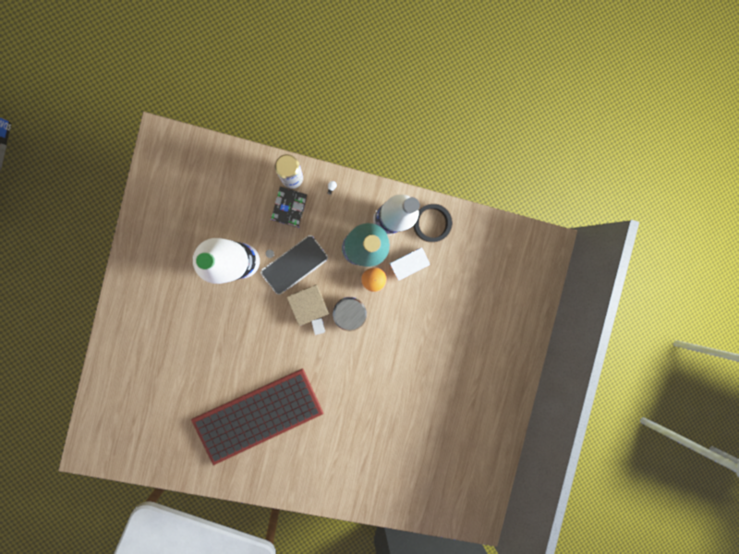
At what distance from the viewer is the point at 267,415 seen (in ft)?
3.38

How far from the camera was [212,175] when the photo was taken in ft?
3.30

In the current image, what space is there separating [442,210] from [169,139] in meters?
0.69

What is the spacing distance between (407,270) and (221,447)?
0.64 m

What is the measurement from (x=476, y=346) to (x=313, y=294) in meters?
0.46

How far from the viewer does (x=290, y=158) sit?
894 mm

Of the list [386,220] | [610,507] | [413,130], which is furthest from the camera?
[610,507]

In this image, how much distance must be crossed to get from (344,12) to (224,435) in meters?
1.60

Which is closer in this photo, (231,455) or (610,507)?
(231,455)

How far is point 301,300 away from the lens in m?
1.01

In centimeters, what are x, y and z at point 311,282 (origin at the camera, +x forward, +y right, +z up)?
(104.3, -14.7, -1.3)

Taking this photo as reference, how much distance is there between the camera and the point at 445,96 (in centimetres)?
168.8

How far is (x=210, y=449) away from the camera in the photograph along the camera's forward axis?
1017 mm

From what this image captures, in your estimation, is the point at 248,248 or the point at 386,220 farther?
the point at 248,248

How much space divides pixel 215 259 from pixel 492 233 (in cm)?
70.7

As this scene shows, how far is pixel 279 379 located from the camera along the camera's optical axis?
1.04 metres

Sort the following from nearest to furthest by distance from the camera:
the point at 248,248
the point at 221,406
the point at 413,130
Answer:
the point at 248,248 → the point at 221,406 → the point at 413,130

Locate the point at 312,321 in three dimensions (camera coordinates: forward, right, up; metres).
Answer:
(1.030, -0.143, -0.113)

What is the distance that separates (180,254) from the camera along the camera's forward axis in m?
1.01

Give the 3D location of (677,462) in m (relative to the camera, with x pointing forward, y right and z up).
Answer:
(1.873, 1.412, -0.849)

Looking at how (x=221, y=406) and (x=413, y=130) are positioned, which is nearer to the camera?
(x=221, y=406)

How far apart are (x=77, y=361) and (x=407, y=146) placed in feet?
5.10

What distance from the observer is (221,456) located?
1.02m
